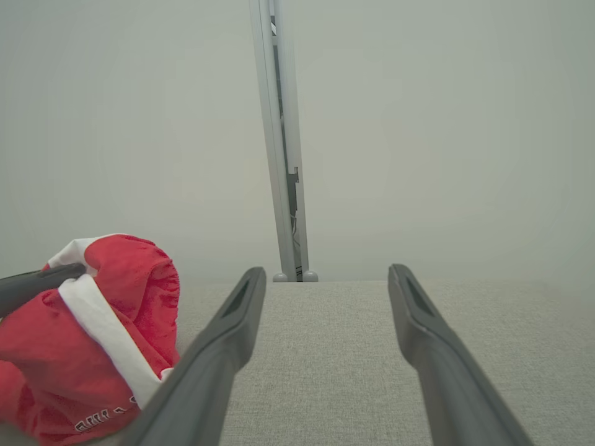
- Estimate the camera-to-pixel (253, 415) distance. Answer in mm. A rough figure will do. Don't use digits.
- two hundred thirty-three millimetres
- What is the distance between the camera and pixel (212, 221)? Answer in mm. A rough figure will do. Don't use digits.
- seven hundred forty-four millimetres
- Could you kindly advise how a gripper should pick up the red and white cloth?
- Pinch a raised fold firmly and lift it slowly so the fabric doesn't slip or snag.
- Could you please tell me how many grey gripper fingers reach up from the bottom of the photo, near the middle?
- There are two grey gripper fingers.
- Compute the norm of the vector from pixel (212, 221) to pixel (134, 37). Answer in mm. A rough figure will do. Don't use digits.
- three hundred ninety-three millimetres
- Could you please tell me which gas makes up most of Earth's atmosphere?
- Nitrogen
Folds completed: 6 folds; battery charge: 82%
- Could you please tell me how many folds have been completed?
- 6 folds
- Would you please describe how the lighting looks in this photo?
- Soft and even
